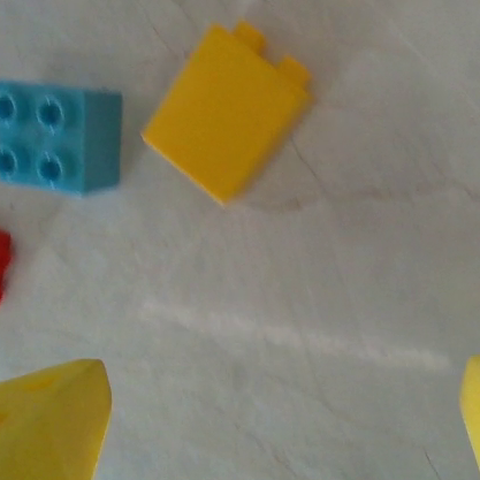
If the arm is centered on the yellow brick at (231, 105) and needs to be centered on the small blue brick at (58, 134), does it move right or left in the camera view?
left
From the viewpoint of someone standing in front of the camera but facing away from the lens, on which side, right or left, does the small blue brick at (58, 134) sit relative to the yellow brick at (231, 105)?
left
